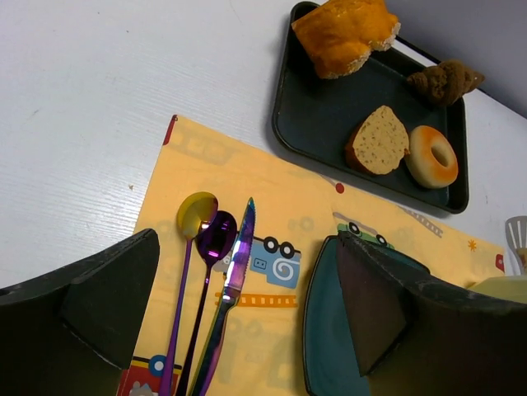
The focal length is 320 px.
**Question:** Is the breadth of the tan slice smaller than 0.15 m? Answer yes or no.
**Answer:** yes

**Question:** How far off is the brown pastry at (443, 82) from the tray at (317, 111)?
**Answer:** 0.227 m

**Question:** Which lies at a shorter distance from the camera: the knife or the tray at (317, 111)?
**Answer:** the knife

